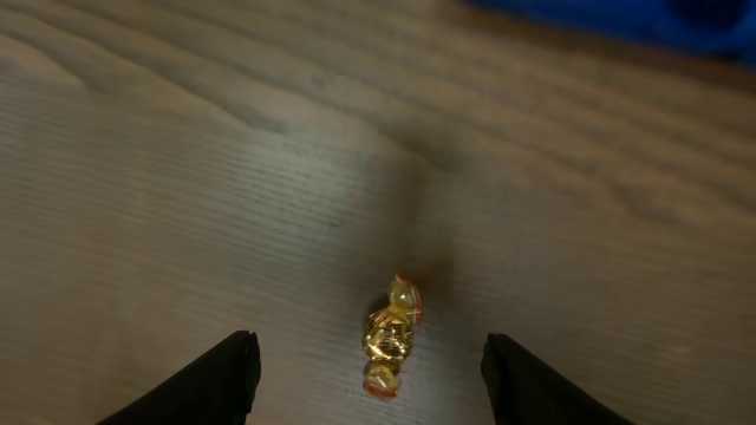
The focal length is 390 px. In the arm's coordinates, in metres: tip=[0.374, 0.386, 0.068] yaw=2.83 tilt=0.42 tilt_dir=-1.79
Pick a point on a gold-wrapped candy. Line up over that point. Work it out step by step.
Gold-wrapped candy: at (395, 320)
Spot straight below the gripper: (385, 270)
Offset right in the picture ~ 0.005 m
Offset up in the picture ~ -0.018 m
Picture right, in the arm's axes = (cos(yaw), sin(yaw)) = (cos(2.83), sin(2.83)) = (-0.952, 0.307)
Picture up, in the arm's axes = (-sin(yaw), cos(yaw)) = (-0.307, -0.952)
Move = offset right * picture right + offset up * picture up = 0.005 * (-0.952, 0.307) + (-0.018) * (-0.307, -0.952) = (0.001, 0.019) m
Target = tip + move = (0.374, 0.386) + (0.001, 0.019) = (0.375, 0.405) m
Length of the move = sqrt(0.001**2 + 0.019**2) = 0.019 m
Lined up before moving (within 0.02 m)? 0.019 < 0.02, so yes
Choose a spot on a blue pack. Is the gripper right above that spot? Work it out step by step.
Blue pack: at (704, 27)
Spot straight below the gripper: (385, 270)
Offset right in the picture ~ 0.112 m
Offset up in the picture ~ 0.098 m
Picture right, in the arm's axes = (cos(yaw), sin(yaw)) = (cos(2.83), sin(2.83)) = (-0.952, 0.307)
Picture up, in the arm's axes = (-sin(yaw), cos(yaw)) = (-0.307, -0.952)
Move = offset right * picture right + offset up * picture up = 0.112 * (-0.952, 0.307) + 0.098 * (-0.307, -0.952) = (-0.137, -0.059) m
Target = tip + move = (0.374, 0.386) + (-0.137, -0.059) = (0.237, 0.327) m
Length of the move = sqrt((-0.137)**2 + (-0.059)**2) = 0.149 m
Lined up (within 0.02 m)? 0.149 >= 0.02, so no
